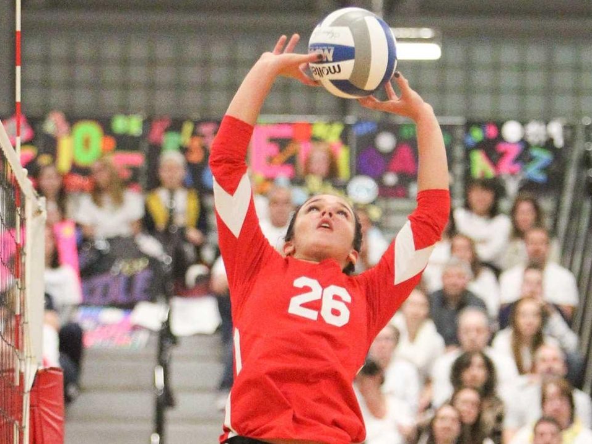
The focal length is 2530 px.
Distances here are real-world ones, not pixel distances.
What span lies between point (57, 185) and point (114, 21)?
30.1 ft

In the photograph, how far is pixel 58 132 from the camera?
2328 cm

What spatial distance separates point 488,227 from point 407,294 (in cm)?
1203

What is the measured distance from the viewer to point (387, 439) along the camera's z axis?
16.5 meters

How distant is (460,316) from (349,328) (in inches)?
389

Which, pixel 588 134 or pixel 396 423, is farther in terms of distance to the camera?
pixel 588 134

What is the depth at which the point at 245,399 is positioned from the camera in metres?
8.14

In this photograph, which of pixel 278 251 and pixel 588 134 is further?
pixel 588 134

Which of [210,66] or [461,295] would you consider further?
[210,66]

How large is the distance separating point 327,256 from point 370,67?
89 cm

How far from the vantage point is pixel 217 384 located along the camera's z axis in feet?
63.3

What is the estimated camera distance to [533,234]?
20.0m

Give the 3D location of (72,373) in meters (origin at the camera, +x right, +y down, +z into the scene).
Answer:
(-1.60, 1.08, 18.08)

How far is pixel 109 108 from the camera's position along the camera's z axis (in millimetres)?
29684

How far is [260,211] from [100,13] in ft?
28.5

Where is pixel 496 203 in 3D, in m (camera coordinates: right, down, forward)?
(1.70, -0.16, 21.43)

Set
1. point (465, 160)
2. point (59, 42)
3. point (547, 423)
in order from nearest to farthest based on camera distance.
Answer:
point (547, 423) → point (465, 160) → point (59, 42)

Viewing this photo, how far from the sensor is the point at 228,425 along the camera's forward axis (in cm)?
825

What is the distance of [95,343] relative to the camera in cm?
1985

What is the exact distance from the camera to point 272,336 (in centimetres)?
827

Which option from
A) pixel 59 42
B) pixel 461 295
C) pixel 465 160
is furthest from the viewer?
pixel 59 42

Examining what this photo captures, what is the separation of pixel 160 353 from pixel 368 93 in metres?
8.50

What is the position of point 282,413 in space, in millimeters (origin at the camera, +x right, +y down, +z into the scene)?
(-44, 611, 8064)
